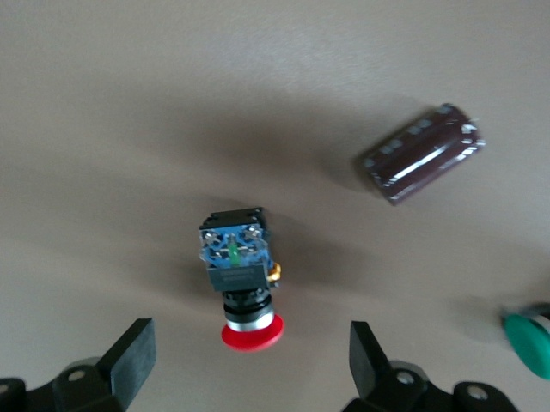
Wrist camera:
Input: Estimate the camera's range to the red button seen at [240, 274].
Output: About 7.2 inches.
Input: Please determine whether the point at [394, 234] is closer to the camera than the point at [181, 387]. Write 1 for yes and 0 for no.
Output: 1
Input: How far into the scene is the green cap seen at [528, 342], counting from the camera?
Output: About 7.8 inches.
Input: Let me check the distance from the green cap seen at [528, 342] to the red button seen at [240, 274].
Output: About 7.0 inches.
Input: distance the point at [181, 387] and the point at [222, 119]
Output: About 7.8 inches.
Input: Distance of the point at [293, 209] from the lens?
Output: About 7.8 inches.
